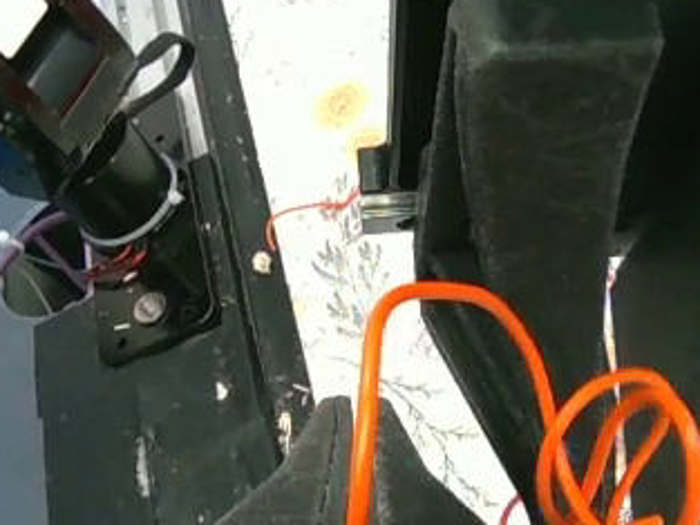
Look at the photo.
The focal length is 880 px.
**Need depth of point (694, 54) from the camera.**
11.4cm

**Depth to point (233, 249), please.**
48.3cm

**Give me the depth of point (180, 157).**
53.4cm

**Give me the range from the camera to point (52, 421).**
45.8cm

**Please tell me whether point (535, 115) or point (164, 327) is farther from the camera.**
point (164, 327)

